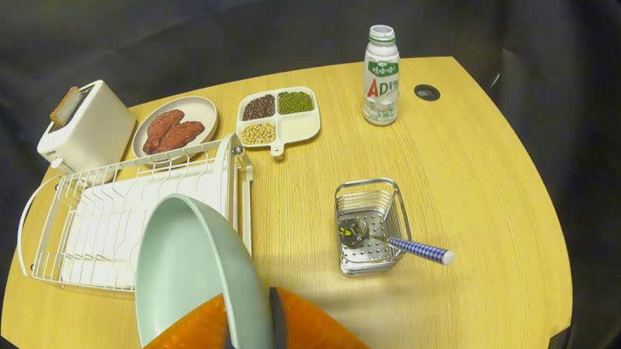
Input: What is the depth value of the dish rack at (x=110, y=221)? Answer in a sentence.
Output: The dish rack at (x=110, y=221) appears at a camera distance of 43.2 cm.
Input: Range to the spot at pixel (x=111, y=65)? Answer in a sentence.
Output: From the lens, the spot at pixel (x=111, y=65) is about 62.1 cm away.
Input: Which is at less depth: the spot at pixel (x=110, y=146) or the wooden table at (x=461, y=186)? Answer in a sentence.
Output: Of the spot at pixel (x=110, y=146) and the wooden table at (x=461, y=186), the camera is closer to the wooden table at (x=461, y=186).
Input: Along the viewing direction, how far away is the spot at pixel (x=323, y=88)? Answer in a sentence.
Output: The spot at pixel (x=323, y=88) lies at roughly 61.4 cm from the camera.
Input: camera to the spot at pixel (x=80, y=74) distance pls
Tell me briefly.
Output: The spot at pixel (x=80, y=74) sits 60.6 cm from the camera.
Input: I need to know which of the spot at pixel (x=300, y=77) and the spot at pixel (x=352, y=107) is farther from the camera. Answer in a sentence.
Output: Given the spot at pixel (x=300, y=77) and the spot at pixel (x=352, y=107), the farther one from the lens is the spot at pixel (x=300, y=77).
